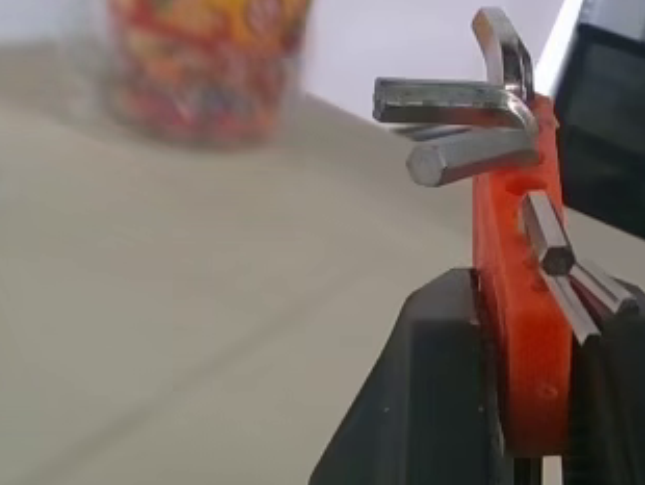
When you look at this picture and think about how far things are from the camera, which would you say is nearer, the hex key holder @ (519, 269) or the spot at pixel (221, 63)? the hex key holder @ (519, 269)
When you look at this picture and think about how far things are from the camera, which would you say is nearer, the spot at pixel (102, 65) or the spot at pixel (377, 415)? the spot at pixel (377, 415)
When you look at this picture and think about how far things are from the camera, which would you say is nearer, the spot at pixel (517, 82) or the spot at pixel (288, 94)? the spot at pixel (517, 82)
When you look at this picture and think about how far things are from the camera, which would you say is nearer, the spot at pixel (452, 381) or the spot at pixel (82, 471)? the spot at pixel (452, 381)
